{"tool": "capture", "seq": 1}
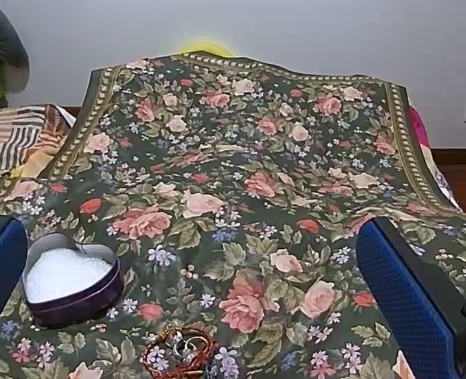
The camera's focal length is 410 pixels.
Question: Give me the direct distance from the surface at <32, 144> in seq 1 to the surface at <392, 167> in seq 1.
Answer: 97 centimetres.

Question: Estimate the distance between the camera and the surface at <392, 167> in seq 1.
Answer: 78 centimetres.

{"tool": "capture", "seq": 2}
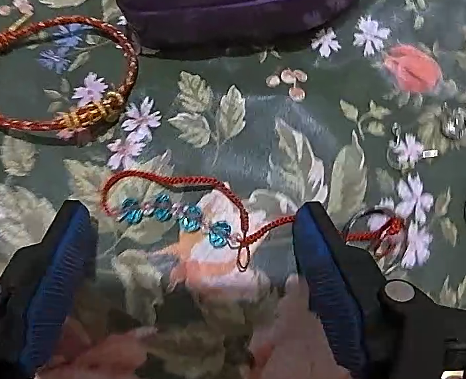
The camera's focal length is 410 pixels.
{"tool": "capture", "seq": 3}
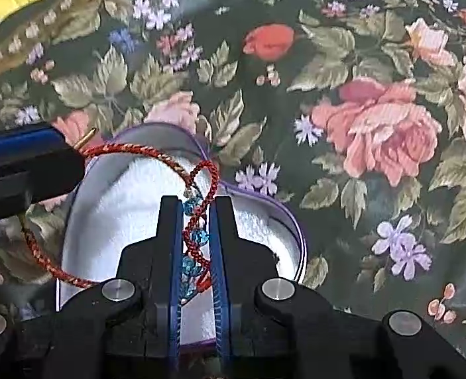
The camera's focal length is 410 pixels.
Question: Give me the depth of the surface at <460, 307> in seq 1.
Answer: 8 centimetres.

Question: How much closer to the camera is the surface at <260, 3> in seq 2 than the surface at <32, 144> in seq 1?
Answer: 99 centimetres.

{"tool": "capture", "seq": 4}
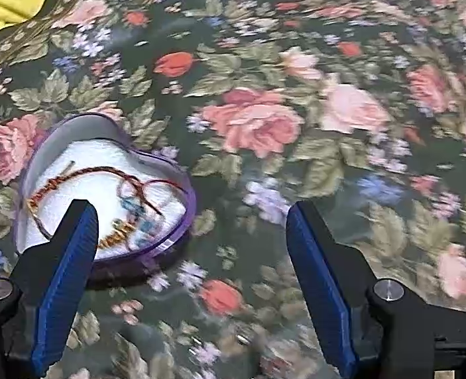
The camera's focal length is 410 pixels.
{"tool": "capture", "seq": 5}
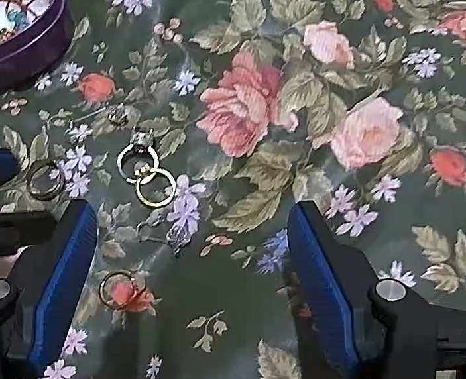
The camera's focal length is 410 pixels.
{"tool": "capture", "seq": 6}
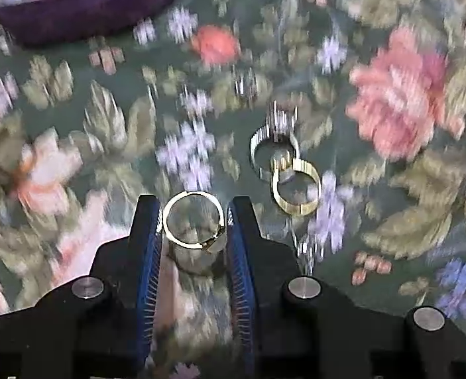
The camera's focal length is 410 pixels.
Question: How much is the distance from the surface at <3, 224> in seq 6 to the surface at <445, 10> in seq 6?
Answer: 22 centimetres.

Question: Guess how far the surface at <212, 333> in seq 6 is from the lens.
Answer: 15 centimetres.

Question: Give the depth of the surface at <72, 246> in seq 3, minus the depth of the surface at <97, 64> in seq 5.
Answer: -7 centimetres.

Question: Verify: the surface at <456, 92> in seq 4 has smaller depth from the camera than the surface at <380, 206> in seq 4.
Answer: Nope.

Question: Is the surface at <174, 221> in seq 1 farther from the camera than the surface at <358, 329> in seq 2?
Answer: Yep.

